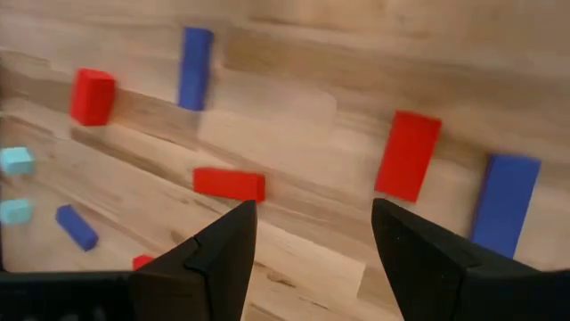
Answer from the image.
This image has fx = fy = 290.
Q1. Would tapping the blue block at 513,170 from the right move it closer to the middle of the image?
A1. Yes.

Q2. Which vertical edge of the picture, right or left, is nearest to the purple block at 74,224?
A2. Left.

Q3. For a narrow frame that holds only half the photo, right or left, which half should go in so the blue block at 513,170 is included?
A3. Right.

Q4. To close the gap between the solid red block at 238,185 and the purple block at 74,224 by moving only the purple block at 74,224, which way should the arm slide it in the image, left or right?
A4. Right.

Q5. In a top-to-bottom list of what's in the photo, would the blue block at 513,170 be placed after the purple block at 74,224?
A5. No.

